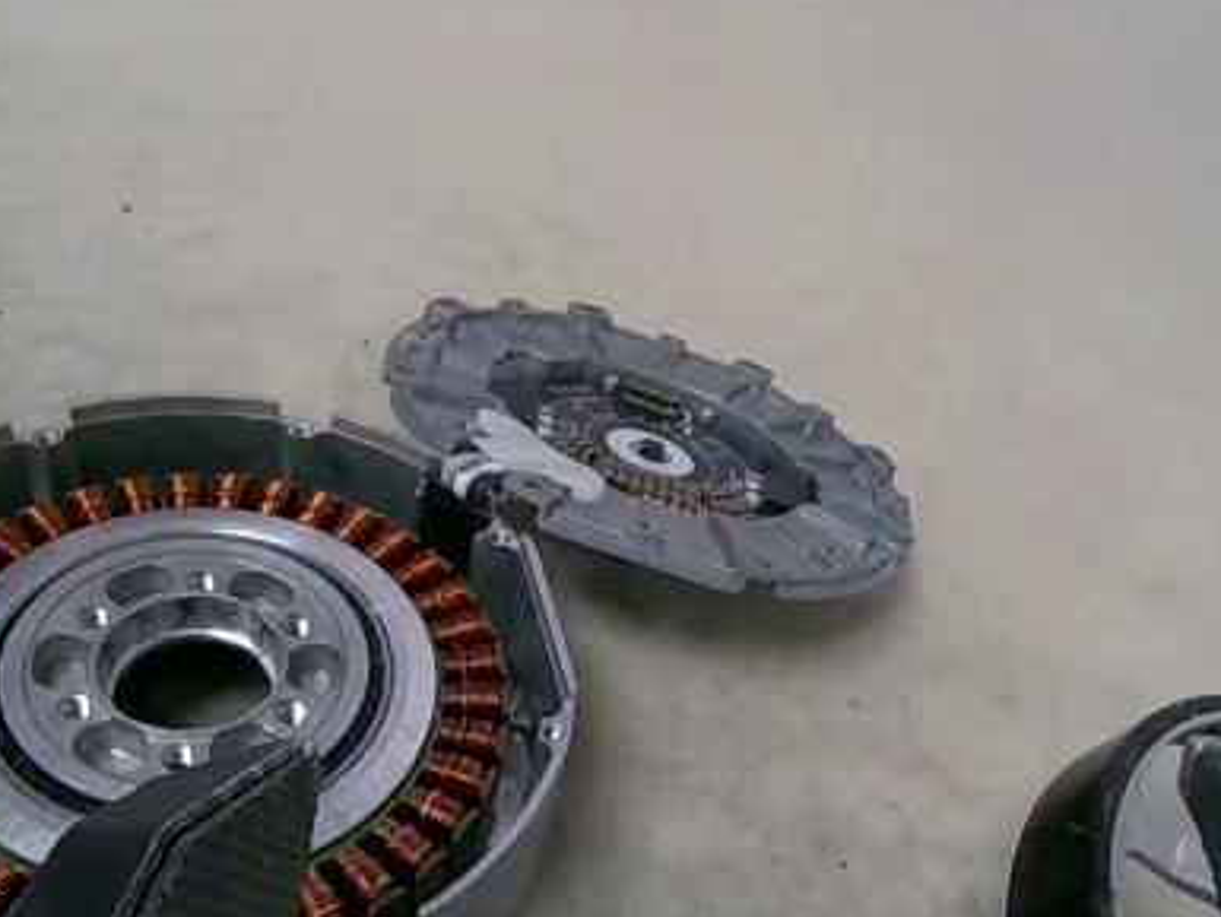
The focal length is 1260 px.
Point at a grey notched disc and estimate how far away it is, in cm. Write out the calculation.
Pixel: (727, 483)
Edge pixels: (388, 355), (915, 542)
Size in pixels = sqrt((915 - 388)^2 + (542 - 355)^2) = 559 px
Physical size ≈ 8.9 cm
Distance = focal length * physical size / size in pixels = 1260 * 8.9 / 559 = 20.1 cm
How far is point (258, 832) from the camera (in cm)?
8.6
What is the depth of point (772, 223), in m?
0.296
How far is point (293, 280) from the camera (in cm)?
24.5
